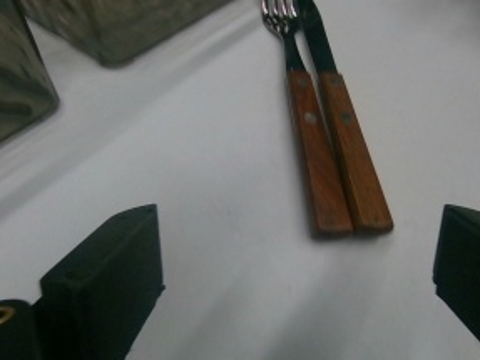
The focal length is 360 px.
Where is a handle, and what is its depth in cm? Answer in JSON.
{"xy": [326, 195], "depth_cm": 14.9}
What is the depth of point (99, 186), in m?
0.153
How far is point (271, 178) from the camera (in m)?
0.166
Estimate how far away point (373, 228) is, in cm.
14.4
